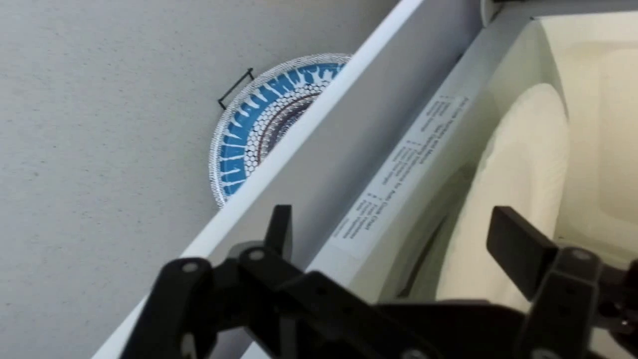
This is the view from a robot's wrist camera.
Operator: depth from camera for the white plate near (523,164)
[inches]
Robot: 10.0 inches.
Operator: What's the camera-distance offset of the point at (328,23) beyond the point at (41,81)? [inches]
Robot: 11.8 inches.
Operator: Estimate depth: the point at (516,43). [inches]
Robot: 9.4 inches.
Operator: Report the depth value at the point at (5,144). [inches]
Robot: 20.3 inches.
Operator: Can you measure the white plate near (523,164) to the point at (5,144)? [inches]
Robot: 25.3 inches.
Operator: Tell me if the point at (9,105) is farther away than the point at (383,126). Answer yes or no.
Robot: Yes.
